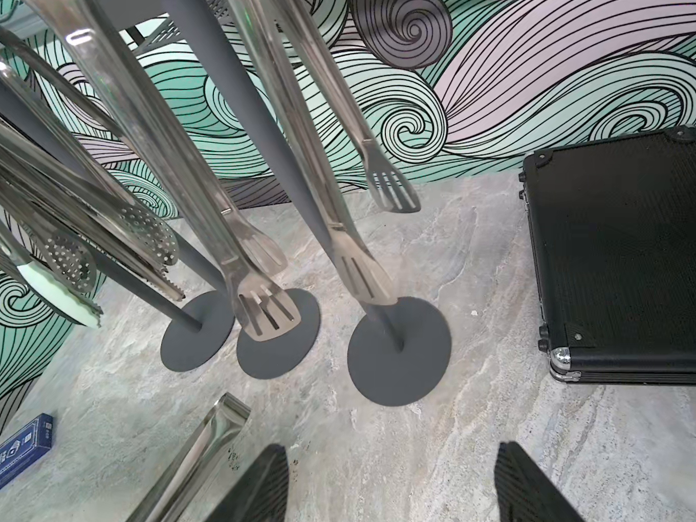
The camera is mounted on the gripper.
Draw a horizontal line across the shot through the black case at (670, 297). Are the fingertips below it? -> yes
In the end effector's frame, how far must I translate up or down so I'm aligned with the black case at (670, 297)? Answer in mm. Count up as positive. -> -90
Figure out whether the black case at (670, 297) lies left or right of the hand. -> right
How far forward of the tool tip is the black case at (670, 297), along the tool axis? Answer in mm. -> 231
